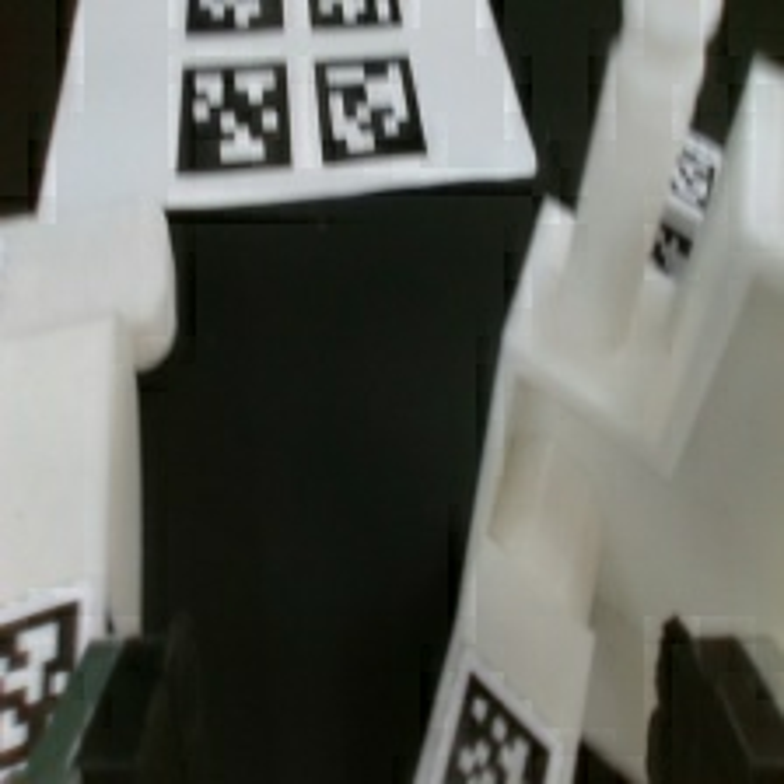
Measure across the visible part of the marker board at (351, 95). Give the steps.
Physical size: about 20.5 cm
Edges: (63, 108), (511, 88)
Size in the image = sqrt((511 - 63)^2 + (108 - 88)^2) = 448 px
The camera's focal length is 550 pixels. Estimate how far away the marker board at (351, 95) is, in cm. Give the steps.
Depth = focal length * physical size / size in the image = 550 * 20.5 / 448 = 25.2 cm
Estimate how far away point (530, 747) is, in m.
0.122
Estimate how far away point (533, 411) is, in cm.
14.4
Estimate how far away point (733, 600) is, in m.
0.131
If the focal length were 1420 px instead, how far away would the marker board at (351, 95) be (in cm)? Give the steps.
Depth = focal length * physical size / size in the image = 1420 * 20.5 / 448 = 65.0 cm
